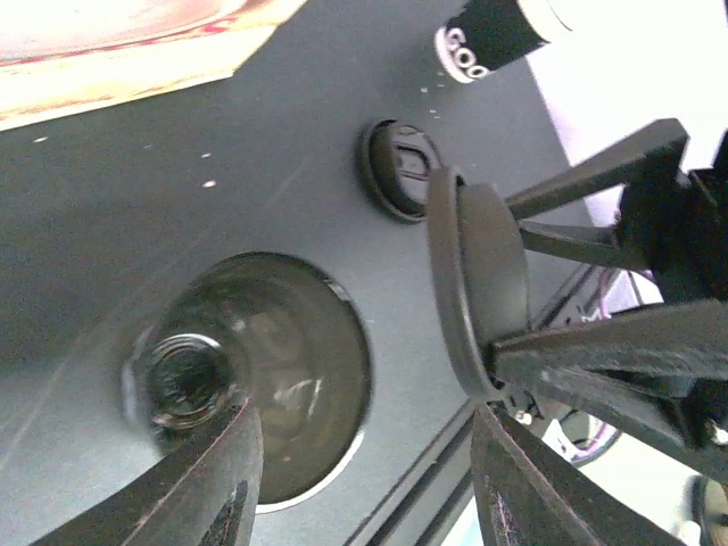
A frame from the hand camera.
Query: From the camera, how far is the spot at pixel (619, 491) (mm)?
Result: 494 mm.
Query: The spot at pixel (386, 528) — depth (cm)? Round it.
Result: 28 cm.
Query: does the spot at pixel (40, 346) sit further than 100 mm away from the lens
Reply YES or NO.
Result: YES.
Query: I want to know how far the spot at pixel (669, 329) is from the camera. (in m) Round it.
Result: 0.11 m.
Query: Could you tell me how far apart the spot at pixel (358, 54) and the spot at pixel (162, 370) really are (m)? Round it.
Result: 0.29 m.
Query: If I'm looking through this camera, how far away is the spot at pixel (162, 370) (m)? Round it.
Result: 0.22 m.
